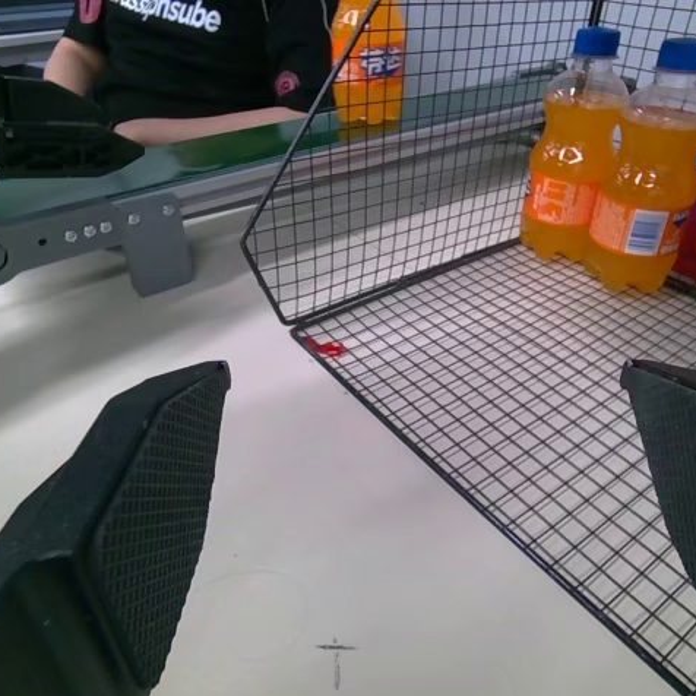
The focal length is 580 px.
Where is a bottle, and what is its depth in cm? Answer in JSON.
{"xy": [647, 198], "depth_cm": 36.8}
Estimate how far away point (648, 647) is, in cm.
21.5
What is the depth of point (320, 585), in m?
0.233
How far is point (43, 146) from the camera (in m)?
0.331
